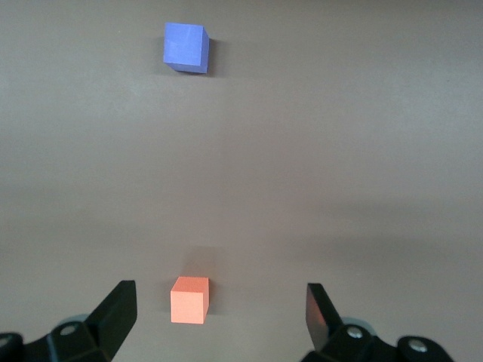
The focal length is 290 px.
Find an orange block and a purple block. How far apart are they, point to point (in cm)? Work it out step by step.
Orange block: pixel (189, 299), depth ≈ 53.1 cm
Purple block: pixel (186, 47), depth ≈ 45.2 cm
Gap across the image ≈ 42.5 cm
Depth gap = 53.1 − 45.2 = 7.9 cm
Straight-line distance = √(gap across the image² + depth gap²) = √(42.5² + 7.9²) = 43.2 cm
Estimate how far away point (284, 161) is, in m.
0.538
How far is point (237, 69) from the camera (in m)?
0.514
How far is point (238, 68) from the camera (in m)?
0.514
